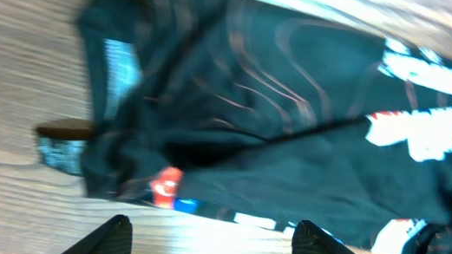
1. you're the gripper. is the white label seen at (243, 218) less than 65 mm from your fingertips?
No
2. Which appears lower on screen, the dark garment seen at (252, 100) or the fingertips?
The fingertips
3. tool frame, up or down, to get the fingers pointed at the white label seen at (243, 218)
down
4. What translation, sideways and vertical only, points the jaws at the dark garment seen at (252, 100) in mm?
right 23, then up 16
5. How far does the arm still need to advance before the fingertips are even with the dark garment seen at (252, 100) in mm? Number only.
86
